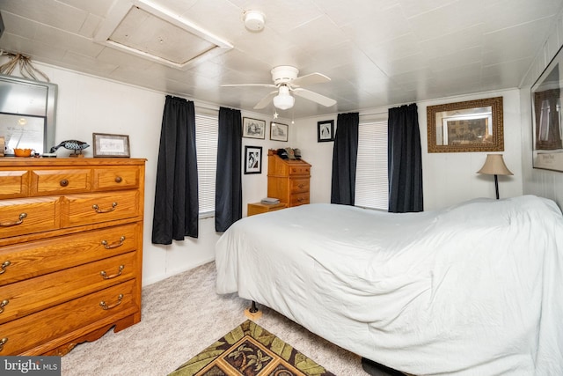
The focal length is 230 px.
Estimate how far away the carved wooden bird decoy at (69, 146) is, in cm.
201.9
